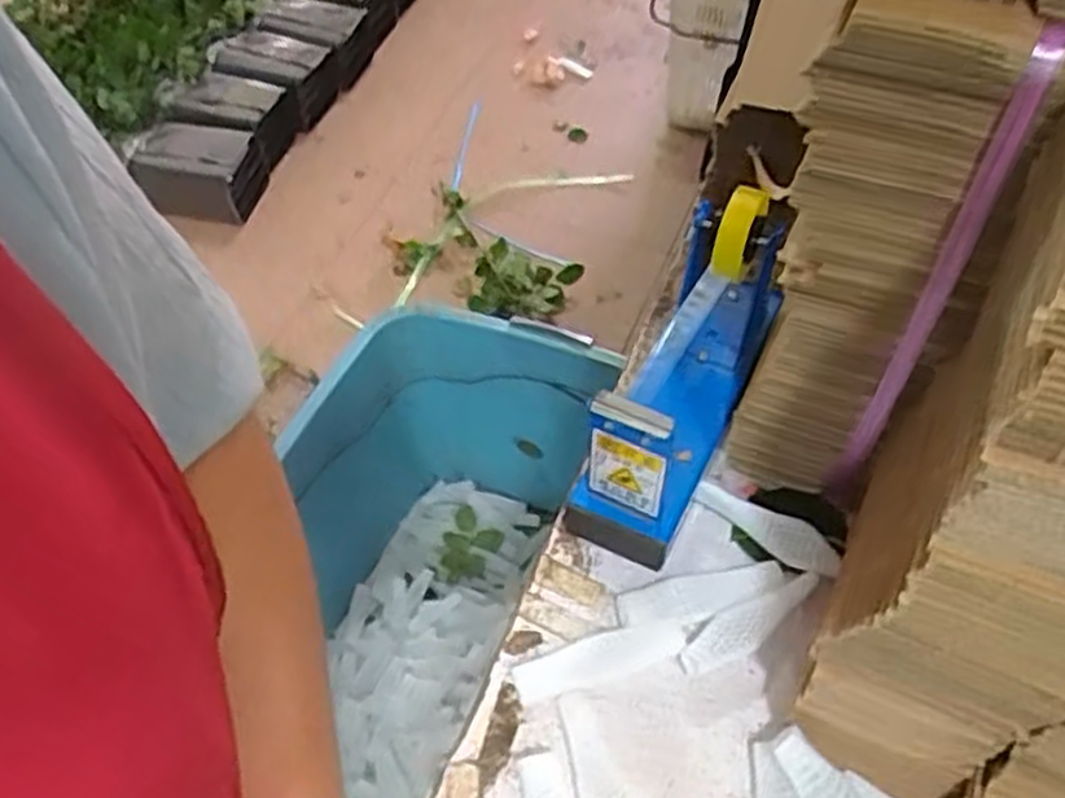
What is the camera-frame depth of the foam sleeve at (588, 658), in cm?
48.6
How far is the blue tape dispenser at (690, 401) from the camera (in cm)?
52.5
